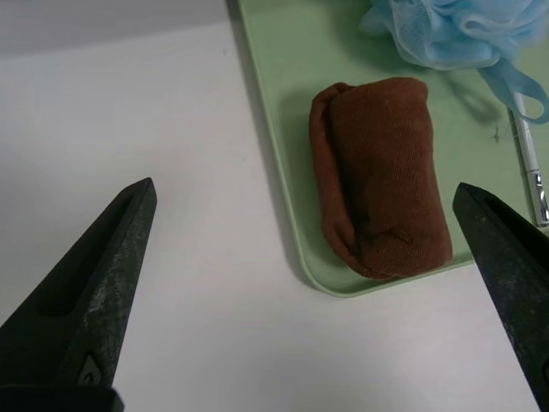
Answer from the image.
Q1. Could you check which is nearer to the camera, the slim white pen located at (534,177) or the brown towel located at (371,131)?
Options: the brown towel | the slim white pen
A1. the brown towel

Q2. Tell me the width of the brown towel located at (371,131) in the real world.
Options: 0.158 m | 0.074 m
A2. 0.074 m

